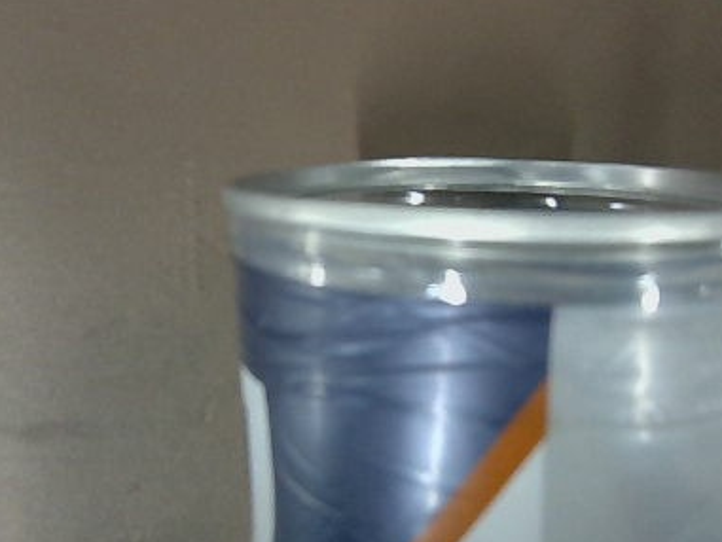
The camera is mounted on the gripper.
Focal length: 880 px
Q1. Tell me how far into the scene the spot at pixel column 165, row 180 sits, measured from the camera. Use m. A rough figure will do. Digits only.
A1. 0.16

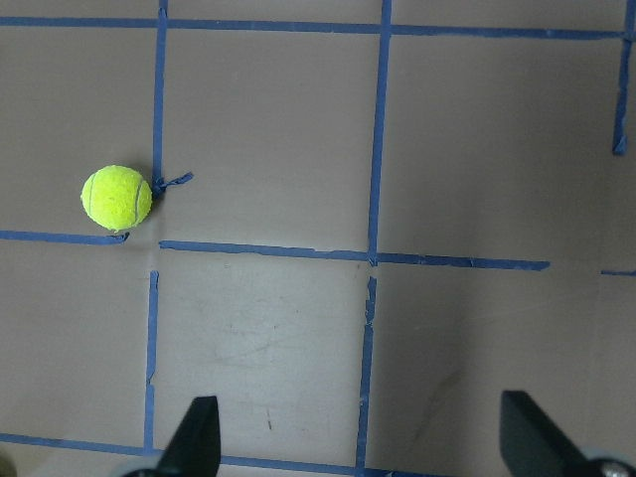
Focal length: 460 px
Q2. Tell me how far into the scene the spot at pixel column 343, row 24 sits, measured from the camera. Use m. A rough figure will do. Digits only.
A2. 0.48

